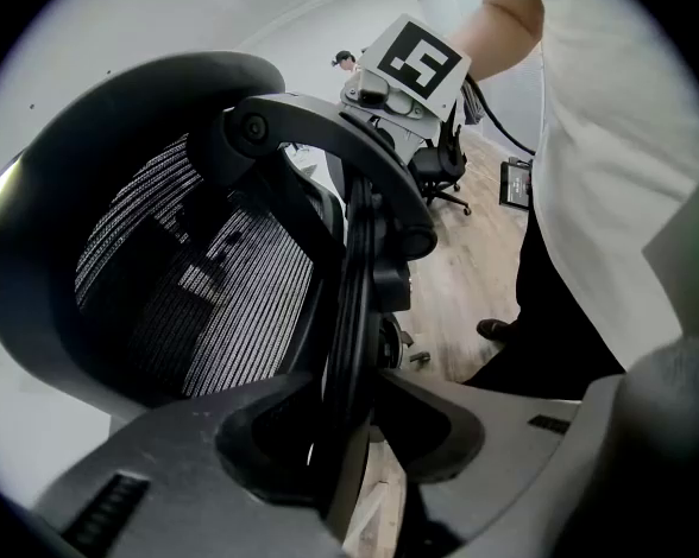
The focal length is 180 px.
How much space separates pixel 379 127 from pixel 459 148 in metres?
1.492

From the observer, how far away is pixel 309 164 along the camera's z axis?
1264 mm

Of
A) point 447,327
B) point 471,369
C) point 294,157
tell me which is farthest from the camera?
point 294,157

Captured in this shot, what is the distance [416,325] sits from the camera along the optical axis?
3.739ft

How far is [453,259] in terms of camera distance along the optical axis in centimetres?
128.0

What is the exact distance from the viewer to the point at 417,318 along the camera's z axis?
1.160 meters

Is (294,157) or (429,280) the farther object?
(294,157)

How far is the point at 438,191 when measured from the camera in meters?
1.522

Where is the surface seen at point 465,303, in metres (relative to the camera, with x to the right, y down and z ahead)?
(0.780, 0.164, 1.081)

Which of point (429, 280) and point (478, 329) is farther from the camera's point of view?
point (429, 280)

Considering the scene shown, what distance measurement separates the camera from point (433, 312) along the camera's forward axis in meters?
1.138

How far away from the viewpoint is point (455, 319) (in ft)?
3.460

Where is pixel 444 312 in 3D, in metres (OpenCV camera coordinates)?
(0.632, 0.227, 1.109)

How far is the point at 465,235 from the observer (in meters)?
1.345

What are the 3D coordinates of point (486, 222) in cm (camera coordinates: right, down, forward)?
(120.8, -49.8, 131.7)

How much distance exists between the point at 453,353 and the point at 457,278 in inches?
21.17

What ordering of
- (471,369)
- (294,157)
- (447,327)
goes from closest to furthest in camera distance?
(471,369)
(447,327)
(294,157)

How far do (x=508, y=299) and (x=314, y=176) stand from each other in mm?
1513

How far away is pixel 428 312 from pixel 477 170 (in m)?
1.934

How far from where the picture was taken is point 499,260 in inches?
43.80

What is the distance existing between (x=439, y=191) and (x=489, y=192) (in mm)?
583

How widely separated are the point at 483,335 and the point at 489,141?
2.772 metres
